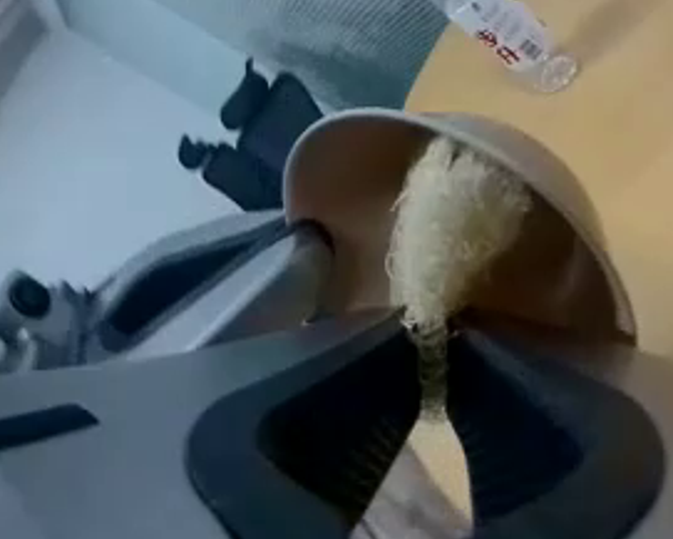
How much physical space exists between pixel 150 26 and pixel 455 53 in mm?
1966

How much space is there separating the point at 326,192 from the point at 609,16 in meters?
0.410

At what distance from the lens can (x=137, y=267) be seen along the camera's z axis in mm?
175

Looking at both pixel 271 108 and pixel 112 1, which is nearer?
pixel 271 108

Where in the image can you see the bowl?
(574, 249)

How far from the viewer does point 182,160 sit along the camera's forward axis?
2076 millimetres

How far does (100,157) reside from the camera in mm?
2661

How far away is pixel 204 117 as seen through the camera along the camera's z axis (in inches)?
110.16

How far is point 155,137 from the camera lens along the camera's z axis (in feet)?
8.991

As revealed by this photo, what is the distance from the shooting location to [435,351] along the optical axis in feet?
0.360

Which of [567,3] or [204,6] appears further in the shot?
[204,6]

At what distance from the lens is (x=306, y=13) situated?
118.7 cm

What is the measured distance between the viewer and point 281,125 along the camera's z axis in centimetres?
141.2

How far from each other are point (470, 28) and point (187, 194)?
291.0 centimetres

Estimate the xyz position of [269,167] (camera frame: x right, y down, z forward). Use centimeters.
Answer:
(-30.2, -42.4, 163.6)

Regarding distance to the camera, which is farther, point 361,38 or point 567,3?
point 361,38

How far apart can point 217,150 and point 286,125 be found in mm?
816

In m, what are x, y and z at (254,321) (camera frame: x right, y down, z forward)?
(-0.026, 0.017, 0.129)
